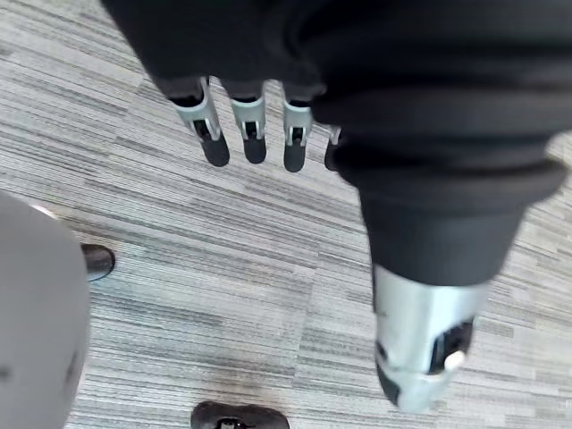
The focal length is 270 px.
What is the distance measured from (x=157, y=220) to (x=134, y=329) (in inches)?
8.94

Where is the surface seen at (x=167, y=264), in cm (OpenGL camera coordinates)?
(-27.1, -9.0, -58.4)

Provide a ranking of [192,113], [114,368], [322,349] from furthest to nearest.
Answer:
[322,349], [114,368], [192,113]

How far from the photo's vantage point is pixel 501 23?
0.038 metres

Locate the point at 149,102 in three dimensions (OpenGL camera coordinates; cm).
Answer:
(-33.6, 28.3, -63.5)

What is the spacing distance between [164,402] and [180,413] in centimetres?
4.1

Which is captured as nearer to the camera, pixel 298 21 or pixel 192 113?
pixel 298 21

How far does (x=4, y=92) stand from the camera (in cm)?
54.9

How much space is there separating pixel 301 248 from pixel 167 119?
0.448 m

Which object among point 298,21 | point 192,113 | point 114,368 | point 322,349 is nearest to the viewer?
point 298,21

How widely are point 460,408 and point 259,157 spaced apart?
3.045ft

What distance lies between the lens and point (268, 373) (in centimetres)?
60.6

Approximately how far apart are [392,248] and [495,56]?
0.035 metres

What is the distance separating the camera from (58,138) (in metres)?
0.565

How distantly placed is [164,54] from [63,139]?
2.263ft

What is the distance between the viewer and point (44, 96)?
57.1 cm

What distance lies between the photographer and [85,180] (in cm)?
56.6

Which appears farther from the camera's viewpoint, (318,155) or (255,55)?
(318,155)

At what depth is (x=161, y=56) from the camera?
0.067m

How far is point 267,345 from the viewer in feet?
2.021

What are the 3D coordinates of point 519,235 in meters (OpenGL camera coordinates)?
(0.782, -0.044, -0.927)

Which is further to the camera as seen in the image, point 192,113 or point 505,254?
point 192,113

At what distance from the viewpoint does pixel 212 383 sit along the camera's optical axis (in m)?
0.569
